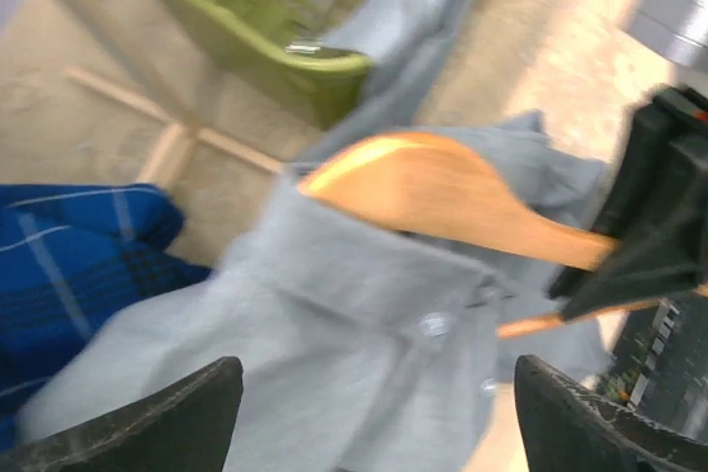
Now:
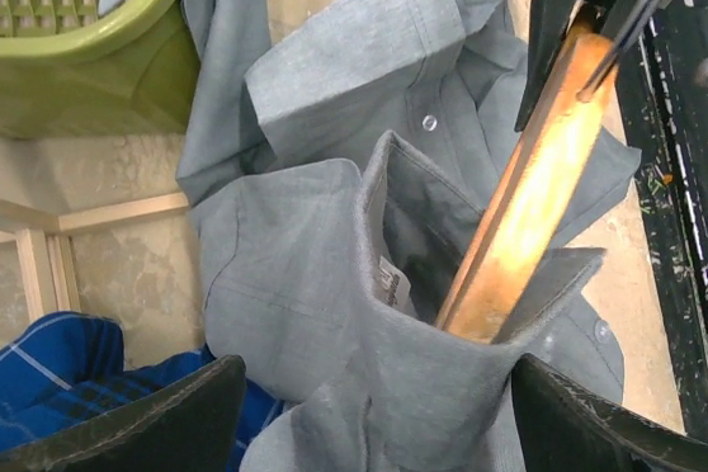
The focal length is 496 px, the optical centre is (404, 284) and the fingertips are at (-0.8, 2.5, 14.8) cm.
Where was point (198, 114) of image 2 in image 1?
[336, 134]
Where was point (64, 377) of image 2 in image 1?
[131, 230]
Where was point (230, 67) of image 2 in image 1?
[372, 123]
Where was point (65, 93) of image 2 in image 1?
[265, 63]
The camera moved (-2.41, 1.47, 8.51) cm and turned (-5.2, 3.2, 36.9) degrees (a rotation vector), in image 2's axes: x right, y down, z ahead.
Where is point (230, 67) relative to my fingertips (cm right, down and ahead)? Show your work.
Same point in image 1: (372, 123)
Lens distortion: small
Without the rotation = (372, 123) rotated by (5.2, -3.2, -36.9) degrees = (236, 136)
Disparity in y = 136 − 67 = 69 px
Pixels from centre = 136 − 284 = -148 px
Depth = (focal length × move down − pixels from centre × move ahead) ÷ disparity = (496 × 1.47 − (-148) × 8.51) ÷ 69 = (729.12 − (-1259.48)) ÷ 69 = 1988.6 ÷ 69 = 28.8 cm
Right of the camera ≈ -10.3 cm
Down from the camera ≈ -12.7 cm
From the fingertips = (right, down, depth) − fingertips = (-10.3, -12.7, 28.8) − (-0.8, 2.5, 14.8) = (-9.5, -15.2, 14.0) cm
Between the fingers? no
